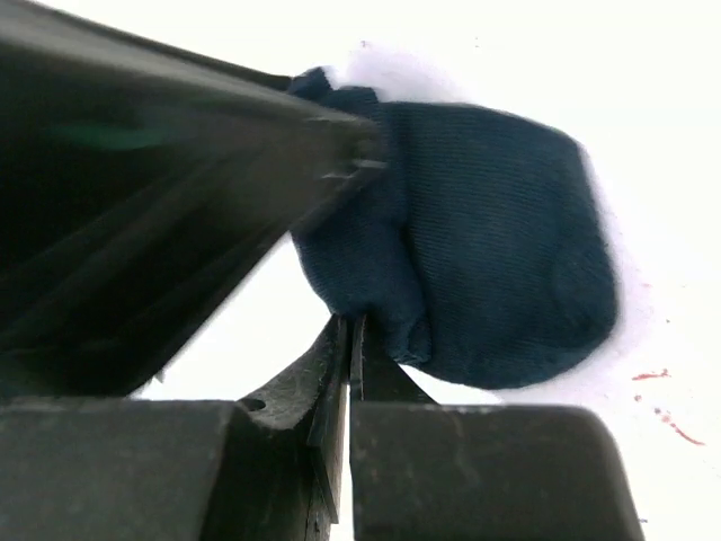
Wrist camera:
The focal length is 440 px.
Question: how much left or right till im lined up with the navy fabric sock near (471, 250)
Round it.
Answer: About 3 cm to the right, I think.

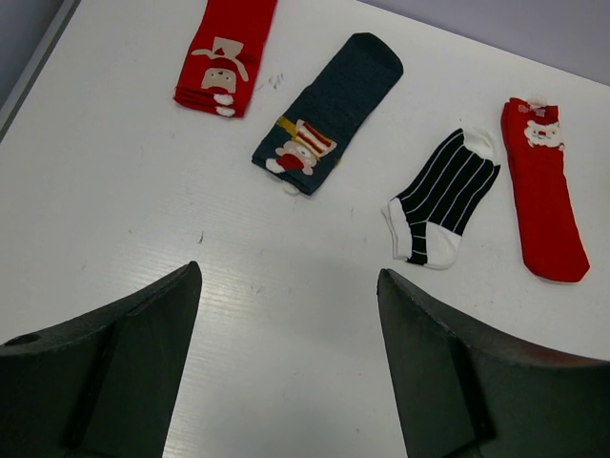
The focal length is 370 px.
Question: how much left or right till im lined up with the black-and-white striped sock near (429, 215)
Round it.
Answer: About 15 cm to the right, I think.

